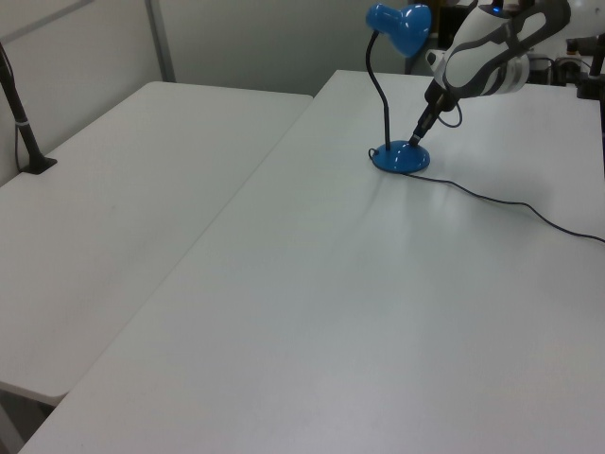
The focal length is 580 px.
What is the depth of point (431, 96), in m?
1.272
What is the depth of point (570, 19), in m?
0.945
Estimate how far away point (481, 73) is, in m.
1.059
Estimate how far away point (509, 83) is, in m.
1.118
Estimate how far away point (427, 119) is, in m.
1.295
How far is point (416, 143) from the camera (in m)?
1.385
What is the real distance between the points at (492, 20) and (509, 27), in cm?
12.7
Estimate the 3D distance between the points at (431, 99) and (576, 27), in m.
0.365
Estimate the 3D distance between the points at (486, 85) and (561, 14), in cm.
18.2
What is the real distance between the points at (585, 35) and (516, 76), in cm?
15.7
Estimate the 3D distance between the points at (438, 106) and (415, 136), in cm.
11.3
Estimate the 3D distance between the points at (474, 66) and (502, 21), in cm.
14.1
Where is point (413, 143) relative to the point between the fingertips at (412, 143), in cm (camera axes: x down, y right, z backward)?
0.2, -0.1, 1.7
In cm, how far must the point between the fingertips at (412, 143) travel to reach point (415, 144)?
1.9
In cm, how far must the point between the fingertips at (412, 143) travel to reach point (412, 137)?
2.0
